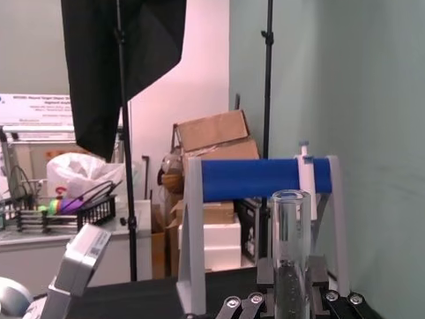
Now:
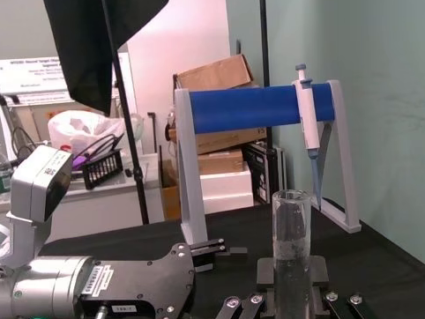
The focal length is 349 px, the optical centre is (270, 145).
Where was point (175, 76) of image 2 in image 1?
[176, 125]
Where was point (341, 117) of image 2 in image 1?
[338, 191]
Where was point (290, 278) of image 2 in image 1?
moved
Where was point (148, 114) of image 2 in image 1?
[142, 157]
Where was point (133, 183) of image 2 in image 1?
[126, 232]
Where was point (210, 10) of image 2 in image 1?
[213, 63]
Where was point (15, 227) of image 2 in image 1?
[51, 298]
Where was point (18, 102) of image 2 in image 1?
[17, 139]
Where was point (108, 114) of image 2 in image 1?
[108, 161]
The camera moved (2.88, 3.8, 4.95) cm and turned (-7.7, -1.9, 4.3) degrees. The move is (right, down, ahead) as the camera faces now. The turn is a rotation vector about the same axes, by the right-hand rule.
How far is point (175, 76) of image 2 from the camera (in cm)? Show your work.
In image 1: (176, 125)
Lens distortion: small
Corrected for the turn = (176, 125) rotated by (7.7, 1.9, -4.3) degrees = (184, 84)
Shift in x = 184 - 175 = 9 px, too small to triangulate
Depth ≈ 178.0 cm
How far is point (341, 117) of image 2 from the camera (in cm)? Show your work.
In image 1: (338, 191)
Lens distortion: small
Corrected for the turn = (338, 191) rotated by (7.7, 1.9, -4.3) degrees = (351, 138)
Shift in y = 138 - 117 = 21 px
Pixels from centre = 138 - 145 = -7 px
Depth = (focal length * move down - pixels from centre * move ahead) / shift = (349 * 3.8 - (-7) * 4.95) / 21 = (1326.2 - (-34.65)) / 21 = 1360.85 / 21 = 64.8 cm
